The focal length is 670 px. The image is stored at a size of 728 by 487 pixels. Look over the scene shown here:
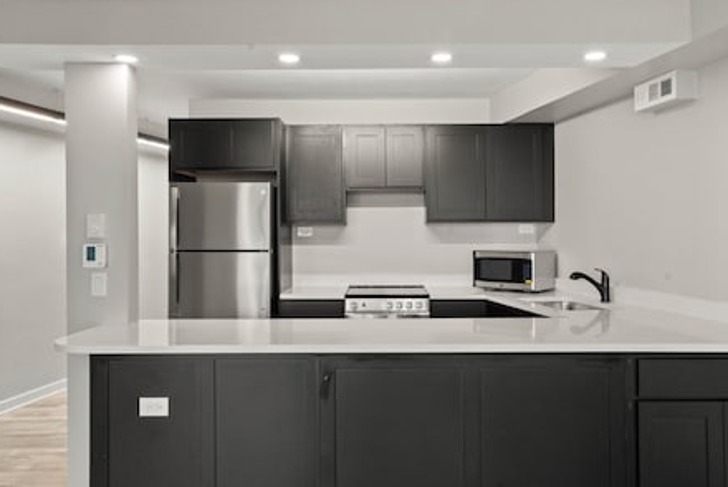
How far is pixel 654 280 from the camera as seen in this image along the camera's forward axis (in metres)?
3.80

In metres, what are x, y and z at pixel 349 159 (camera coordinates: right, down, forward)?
(-0.11, -0.65, 5.24)

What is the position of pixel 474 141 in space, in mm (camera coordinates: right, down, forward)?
(852, -783, 5181)

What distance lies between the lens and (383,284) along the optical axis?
5545 millimetres

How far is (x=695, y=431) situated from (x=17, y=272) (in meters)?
5.02

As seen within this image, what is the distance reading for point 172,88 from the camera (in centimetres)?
515

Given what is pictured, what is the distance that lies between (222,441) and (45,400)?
11.6 ft

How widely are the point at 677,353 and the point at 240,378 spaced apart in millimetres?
1762

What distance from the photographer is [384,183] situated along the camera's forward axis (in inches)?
207

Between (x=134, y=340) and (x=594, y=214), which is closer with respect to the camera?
(x=134, y=340)

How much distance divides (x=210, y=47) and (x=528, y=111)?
239 cm

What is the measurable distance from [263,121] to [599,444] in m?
3.41

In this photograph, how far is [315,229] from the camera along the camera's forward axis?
18.4ft

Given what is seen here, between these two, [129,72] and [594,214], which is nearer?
[129,72]

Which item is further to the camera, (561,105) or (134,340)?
(561,105)

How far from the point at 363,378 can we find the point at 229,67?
6.05 feet

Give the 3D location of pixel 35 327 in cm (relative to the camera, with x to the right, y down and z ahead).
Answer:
(-273, 70, 568)

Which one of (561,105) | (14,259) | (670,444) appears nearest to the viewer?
(670,444)

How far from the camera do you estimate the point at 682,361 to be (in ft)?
8.50

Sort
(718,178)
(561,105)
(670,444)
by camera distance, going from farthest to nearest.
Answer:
(561,105) > (718,178) > (670,444)

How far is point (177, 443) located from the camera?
280cm

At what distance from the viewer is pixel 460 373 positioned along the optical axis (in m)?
2.66

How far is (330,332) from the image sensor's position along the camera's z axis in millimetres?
2964
